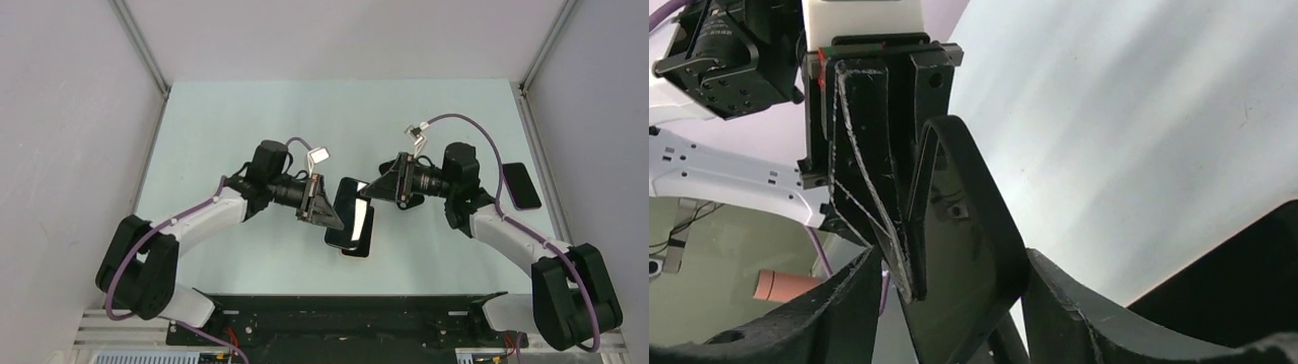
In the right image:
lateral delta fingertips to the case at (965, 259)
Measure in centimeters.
right 0.6 cm
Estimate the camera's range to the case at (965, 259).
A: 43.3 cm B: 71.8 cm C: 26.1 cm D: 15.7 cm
D
